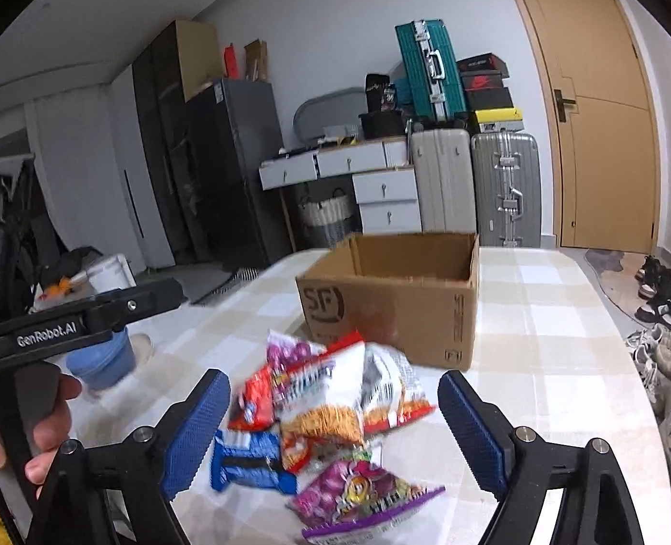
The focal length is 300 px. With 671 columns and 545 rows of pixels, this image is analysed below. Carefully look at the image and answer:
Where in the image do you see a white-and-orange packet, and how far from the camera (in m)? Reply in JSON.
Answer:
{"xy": [326, 396], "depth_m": 0.199}

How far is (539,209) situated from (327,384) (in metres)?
1.457

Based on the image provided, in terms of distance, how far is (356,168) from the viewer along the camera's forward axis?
5.096ft

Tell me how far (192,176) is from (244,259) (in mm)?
894

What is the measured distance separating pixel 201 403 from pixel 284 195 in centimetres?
197.0

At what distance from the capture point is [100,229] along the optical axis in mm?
2642

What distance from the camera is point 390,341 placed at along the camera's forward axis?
31.2 cm

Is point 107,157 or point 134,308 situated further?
point 107,157

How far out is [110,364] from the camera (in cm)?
42.1

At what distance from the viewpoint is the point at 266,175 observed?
1762 mm

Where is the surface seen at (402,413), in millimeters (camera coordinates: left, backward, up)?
(-57, -227, -118)

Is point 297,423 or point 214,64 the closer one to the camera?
point 297,423

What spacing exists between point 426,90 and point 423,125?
7.78 inches

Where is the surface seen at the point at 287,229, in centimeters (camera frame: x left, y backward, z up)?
(33.2, -204.1, 30.6)

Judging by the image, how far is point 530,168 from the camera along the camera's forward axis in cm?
112.8

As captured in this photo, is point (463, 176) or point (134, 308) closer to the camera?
point (134, 308)

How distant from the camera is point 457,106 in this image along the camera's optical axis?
4.058 feet

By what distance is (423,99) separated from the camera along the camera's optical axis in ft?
4.212

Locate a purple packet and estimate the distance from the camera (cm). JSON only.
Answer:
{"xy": [359, 497], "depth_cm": 15.1}
